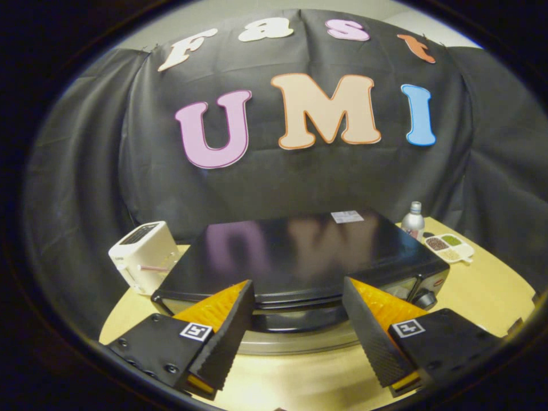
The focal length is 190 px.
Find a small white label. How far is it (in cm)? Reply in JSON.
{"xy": [347, 216], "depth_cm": 31.2}
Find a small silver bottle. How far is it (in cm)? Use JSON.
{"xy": [413, 219], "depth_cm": 38.8}
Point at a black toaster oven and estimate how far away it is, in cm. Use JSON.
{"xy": [298, 257], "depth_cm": 20.2}
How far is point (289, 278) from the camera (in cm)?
16.7
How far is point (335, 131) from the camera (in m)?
0.550
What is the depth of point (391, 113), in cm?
53.0
